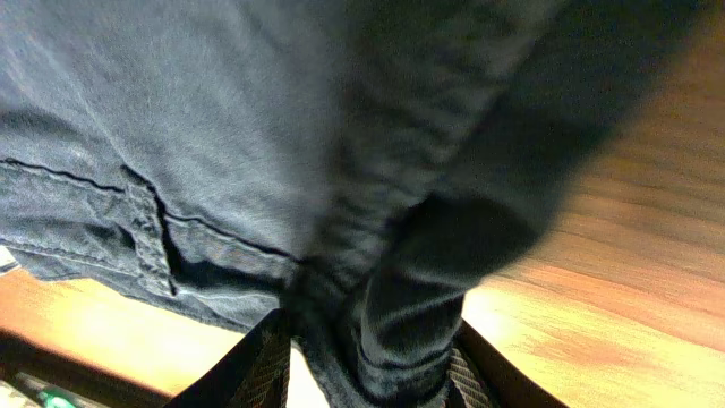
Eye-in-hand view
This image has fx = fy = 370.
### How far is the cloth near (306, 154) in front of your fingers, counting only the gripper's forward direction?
0.7 cm

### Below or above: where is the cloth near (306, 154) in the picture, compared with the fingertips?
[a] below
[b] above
[b]

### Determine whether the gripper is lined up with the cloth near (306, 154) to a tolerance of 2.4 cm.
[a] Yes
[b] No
[b]

